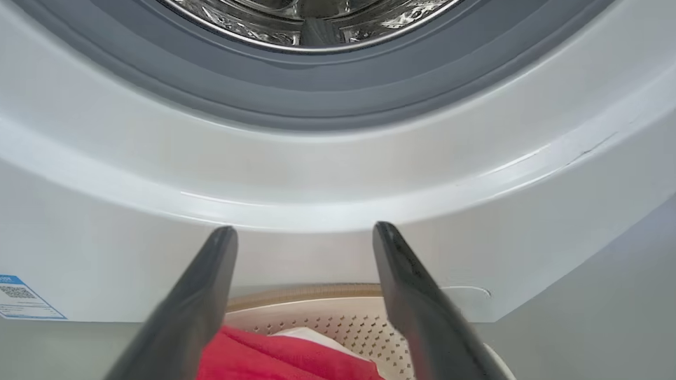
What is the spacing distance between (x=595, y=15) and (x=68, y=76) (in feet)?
0.760

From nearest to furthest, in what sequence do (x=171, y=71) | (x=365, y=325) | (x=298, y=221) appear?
(x=171, y=71) < (x=298, y=221) < (x=365, y=325)

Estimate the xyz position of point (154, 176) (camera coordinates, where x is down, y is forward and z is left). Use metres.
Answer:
(-0.007, 0.188, 0.105)

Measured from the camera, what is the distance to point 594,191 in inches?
8.91

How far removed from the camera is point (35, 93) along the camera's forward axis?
0.458ft

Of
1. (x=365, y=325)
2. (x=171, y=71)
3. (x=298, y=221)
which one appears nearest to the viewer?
(x=171, y=71)

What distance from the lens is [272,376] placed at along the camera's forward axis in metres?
0.238

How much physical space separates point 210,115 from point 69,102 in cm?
6.4

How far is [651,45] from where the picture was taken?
16.3 cm

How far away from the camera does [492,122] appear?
193mm

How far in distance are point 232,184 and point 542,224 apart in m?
0.218

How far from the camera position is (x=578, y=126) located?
0.197 meters

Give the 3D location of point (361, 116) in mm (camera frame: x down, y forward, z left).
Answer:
(-38, 179, -12)

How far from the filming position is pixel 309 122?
0.584 feet

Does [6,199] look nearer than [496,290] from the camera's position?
Yes

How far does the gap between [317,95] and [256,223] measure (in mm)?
94

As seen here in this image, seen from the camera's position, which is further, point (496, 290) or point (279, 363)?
point (496, 290)

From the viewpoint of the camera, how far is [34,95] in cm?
14.0

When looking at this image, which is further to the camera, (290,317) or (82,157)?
(290,317)

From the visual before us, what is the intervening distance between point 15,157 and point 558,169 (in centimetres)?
29.8

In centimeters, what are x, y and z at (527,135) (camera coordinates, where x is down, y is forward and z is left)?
(-3.1, 20.0, -10.8)

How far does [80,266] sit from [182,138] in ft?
0.442

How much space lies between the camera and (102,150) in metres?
0.169
